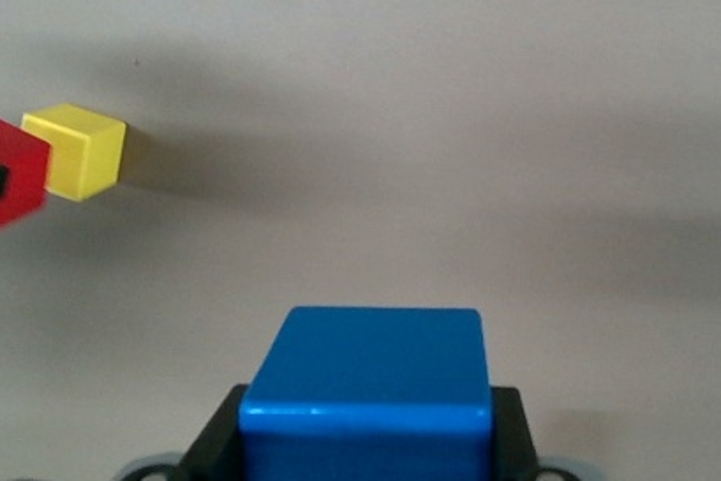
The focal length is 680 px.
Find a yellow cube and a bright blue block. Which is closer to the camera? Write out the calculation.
Yellow cube: pixel (74, 148), depth: about 45.2 cm
Bright blue block: pixel (367, 448), depth: about 12.8 cm
Comparison: 12.8 < 45.2
Closer to the camera: bright blue block
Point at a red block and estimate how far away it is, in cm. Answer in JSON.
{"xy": [23, 168], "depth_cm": 40.2}
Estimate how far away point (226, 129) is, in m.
0.493
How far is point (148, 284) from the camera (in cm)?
53.3
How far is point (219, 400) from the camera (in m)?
0.556
